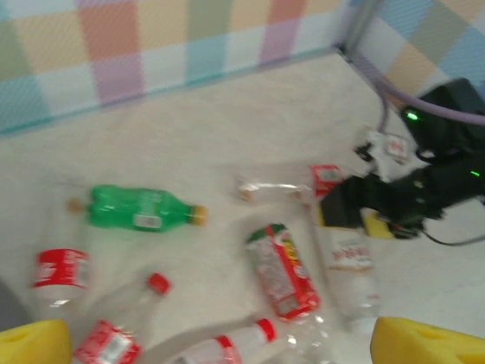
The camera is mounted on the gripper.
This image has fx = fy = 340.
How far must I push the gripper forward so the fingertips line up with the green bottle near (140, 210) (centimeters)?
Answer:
~33.9 cm
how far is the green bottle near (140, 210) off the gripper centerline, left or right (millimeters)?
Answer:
left: 102 mm
